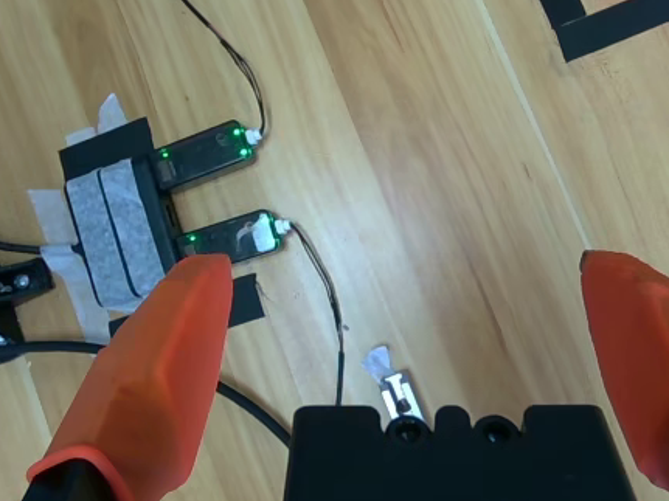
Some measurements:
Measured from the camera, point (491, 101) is 32.3cm away.
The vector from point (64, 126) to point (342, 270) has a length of 18.4cm.
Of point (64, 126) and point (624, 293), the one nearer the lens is point (624, 293).
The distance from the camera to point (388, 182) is 33.1cm.
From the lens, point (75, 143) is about 36.2cm away.
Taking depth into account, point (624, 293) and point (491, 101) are 22.5cm apart.
